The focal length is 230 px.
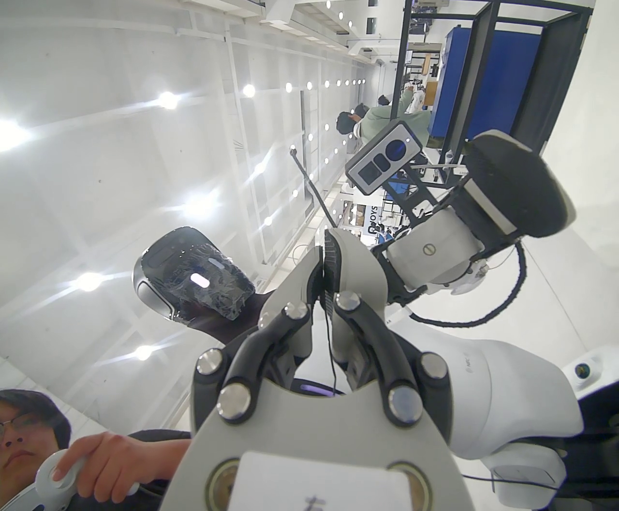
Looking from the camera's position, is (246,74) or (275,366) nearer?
(275,366)

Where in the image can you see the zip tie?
(312, 188)

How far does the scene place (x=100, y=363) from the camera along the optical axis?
123.97 inches

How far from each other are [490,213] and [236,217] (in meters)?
4.786

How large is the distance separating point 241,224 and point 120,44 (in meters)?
3.154

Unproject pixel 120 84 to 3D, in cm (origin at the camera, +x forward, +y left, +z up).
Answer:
(269.1, 242.6, 204.6)

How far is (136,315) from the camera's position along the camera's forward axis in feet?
11.244

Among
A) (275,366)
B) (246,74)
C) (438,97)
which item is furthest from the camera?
(246,74)

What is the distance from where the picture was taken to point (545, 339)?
1.152 meters

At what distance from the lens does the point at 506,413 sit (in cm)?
36.4

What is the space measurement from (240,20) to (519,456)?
5.981m

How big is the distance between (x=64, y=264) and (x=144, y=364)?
196.8cm

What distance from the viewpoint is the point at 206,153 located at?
3.831 m

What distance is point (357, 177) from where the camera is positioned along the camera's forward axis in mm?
221

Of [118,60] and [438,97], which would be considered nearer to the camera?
[438,97]

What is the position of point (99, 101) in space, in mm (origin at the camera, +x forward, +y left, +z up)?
(2567, 2590, 1761)

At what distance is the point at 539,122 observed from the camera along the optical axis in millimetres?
1055

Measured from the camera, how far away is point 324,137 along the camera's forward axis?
701.5 cm
